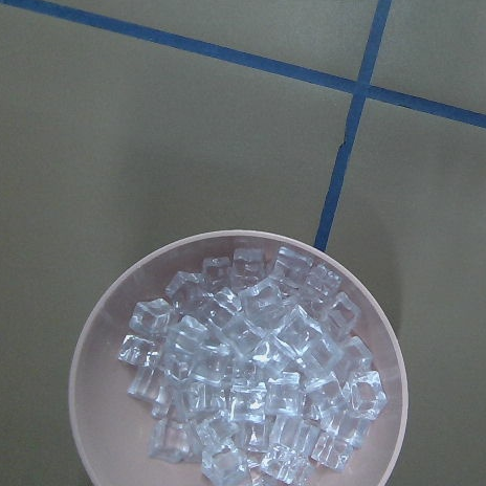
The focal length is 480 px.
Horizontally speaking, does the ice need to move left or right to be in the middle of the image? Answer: Left.
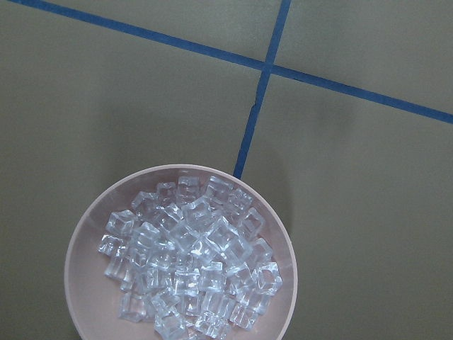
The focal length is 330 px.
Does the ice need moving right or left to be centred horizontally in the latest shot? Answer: Right.
